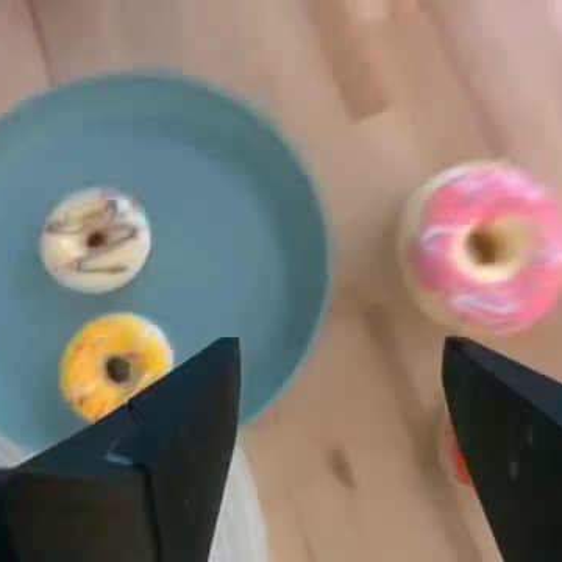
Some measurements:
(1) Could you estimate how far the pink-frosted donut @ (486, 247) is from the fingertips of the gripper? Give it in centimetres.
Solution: 15.9 centimetres
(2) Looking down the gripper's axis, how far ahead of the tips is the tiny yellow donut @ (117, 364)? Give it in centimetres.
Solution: 9.8 centimetres
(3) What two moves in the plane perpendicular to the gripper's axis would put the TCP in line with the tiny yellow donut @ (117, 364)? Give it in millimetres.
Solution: left: 92 millimetres; down: 56 millimetres
